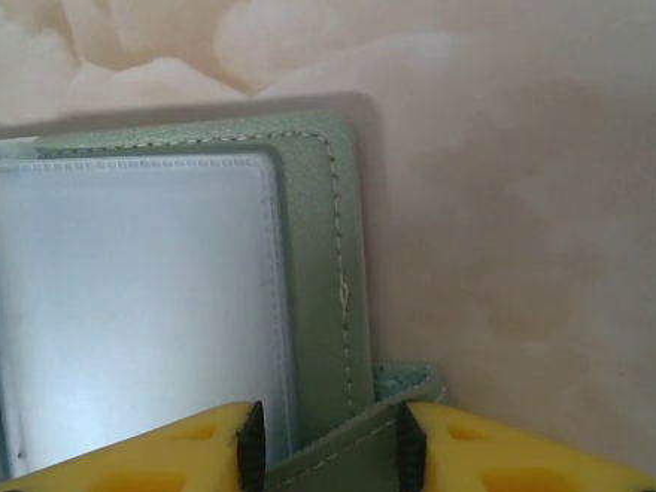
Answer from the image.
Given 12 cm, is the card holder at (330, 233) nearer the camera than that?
Yes
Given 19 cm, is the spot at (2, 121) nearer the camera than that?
Yes
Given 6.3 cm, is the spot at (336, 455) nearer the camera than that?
No
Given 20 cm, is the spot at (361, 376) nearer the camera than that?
Yes
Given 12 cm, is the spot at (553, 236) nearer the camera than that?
Yes
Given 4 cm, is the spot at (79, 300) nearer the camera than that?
No
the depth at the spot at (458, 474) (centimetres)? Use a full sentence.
The spot at (458, 474) has a depth from the camera of 6.9 cm.
